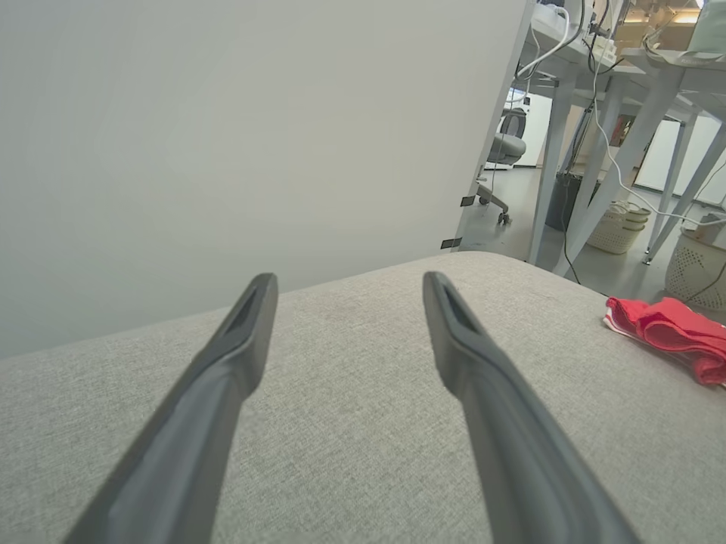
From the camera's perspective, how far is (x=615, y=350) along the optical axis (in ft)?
1.153

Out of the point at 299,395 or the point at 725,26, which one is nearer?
the point at 299,395

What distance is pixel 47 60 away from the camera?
0.299 meters

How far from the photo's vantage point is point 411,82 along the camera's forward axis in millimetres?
550

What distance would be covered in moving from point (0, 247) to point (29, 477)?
1.044 ft

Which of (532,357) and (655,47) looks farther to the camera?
(655,47)

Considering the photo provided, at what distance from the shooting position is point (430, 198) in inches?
27.59

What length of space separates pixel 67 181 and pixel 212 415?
1.369ft

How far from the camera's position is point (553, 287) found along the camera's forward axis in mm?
476

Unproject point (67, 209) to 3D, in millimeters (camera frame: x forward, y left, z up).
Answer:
(363, 314, 66)

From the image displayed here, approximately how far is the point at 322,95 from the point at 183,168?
20.3 centimetres

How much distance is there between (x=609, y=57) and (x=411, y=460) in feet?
4.463

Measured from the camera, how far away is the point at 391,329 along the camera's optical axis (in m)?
0.315

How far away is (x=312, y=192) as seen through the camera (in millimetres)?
537

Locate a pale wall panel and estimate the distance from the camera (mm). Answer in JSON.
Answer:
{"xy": [155, 152], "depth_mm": 389}

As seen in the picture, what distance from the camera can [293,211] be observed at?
1.741ft

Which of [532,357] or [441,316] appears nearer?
[441,316]

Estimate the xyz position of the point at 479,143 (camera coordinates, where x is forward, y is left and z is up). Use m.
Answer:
(0.712, -0.223, 0.247)
